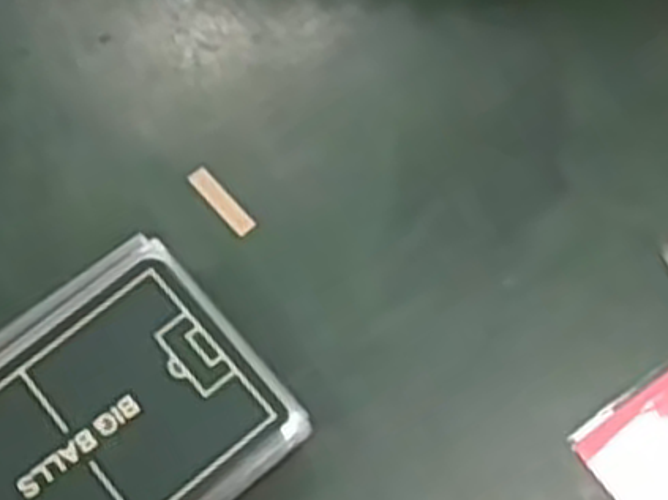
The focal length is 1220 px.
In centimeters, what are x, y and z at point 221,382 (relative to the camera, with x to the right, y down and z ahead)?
(-2.6, 3.1, 28.5)

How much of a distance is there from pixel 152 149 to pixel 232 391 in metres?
0.077

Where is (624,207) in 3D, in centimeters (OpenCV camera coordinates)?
(7.5, -1.1, 32.5)

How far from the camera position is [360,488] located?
0.293m

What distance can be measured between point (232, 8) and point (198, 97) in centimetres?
3.0

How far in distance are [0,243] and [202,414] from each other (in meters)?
0.075

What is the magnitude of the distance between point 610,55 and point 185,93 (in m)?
0.117

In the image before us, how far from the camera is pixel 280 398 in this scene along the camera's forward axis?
285 mm

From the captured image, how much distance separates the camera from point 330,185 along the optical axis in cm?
32.4

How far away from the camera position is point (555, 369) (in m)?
0.308

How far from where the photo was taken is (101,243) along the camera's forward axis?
31.4 cm

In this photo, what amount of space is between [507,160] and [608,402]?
0.069m

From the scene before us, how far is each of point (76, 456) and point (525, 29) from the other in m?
0.169

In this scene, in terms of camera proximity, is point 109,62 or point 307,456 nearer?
point 307,456

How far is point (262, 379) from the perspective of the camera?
0.939 feet

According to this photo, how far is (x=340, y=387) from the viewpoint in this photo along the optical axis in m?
0.302

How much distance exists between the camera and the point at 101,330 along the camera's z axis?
288mm

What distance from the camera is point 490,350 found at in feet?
1.016

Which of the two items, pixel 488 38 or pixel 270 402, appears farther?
pixel 488 38

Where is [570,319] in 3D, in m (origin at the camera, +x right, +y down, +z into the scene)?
(0.059, 0.017, 0.314)

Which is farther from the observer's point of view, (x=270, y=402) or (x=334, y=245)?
(x=334, y=245)
